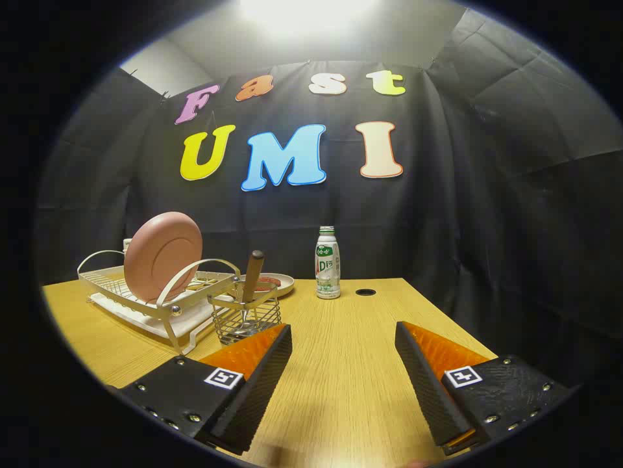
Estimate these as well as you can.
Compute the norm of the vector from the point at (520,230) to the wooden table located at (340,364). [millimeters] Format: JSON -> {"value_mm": 597}
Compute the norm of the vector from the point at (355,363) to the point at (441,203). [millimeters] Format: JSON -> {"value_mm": 728}
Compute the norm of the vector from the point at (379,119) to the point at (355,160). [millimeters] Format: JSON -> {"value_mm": 256}
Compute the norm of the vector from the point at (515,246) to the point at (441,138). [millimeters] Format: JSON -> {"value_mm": 579}
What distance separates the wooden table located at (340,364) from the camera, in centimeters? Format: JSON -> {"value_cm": 20.9}
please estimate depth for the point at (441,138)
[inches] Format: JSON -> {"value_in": 26.7}
